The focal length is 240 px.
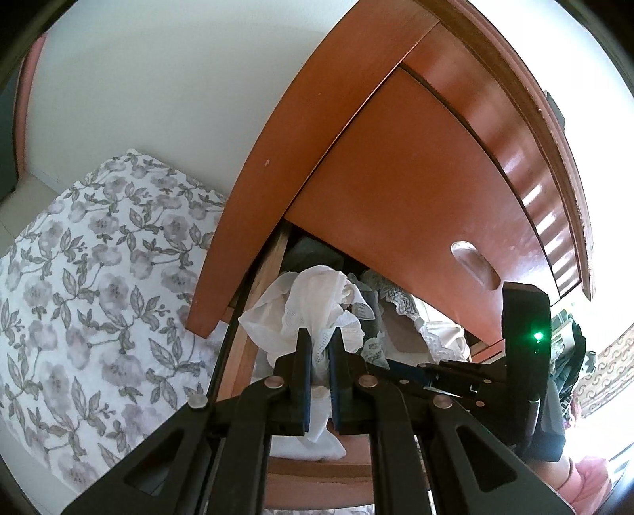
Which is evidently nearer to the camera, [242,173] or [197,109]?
[242,173]

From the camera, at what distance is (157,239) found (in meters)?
0.394

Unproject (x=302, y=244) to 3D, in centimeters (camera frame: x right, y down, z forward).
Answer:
(-1.3, -2.5, 23.2)

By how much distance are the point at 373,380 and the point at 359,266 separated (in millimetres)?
173

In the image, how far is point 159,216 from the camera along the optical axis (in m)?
0.422

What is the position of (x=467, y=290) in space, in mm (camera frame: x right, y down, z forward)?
(167, 22, 231)

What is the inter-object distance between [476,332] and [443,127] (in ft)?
0.933

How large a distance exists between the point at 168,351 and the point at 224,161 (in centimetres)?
44.3

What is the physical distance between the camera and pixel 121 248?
337mm

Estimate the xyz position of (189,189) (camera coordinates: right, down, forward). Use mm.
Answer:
(-307, -197, 508)

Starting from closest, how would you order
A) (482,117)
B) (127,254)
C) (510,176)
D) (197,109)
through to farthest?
(482,117)
(510,176)
(127,254)
(197,109)

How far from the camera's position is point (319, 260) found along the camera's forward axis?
9.46 inches

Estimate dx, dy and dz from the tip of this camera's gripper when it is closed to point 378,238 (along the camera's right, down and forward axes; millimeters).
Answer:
(52, -62, 66)

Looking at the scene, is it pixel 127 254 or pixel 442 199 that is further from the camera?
pixel 127 254

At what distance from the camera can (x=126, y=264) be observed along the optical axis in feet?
1.087

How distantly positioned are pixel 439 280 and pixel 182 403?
36.6 centimetres

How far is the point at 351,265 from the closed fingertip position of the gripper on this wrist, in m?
0.125

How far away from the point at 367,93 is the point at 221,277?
21.8cm

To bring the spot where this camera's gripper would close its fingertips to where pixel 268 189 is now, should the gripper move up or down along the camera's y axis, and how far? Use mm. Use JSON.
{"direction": "up", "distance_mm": 96}

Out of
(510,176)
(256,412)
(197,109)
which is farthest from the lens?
(197,109)

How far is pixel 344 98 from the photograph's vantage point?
123 millimetres

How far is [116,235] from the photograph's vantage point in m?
0.340

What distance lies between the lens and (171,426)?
0.051 meters

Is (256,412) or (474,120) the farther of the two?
(474,120)

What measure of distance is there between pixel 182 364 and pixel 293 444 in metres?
0.259

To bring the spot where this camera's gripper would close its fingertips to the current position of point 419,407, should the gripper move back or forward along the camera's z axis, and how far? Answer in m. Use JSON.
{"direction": "back", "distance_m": 0.064}

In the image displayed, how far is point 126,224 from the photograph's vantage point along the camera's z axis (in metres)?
0.365
